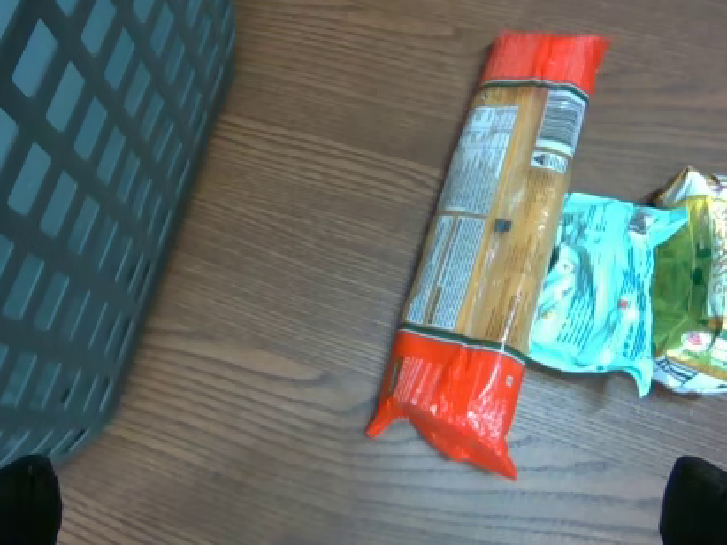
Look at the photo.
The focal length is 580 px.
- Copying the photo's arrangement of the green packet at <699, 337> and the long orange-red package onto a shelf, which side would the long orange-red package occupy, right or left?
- left
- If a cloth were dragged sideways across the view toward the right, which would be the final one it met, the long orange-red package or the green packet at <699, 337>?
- the green packet
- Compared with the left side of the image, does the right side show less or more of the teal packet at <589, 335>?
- more
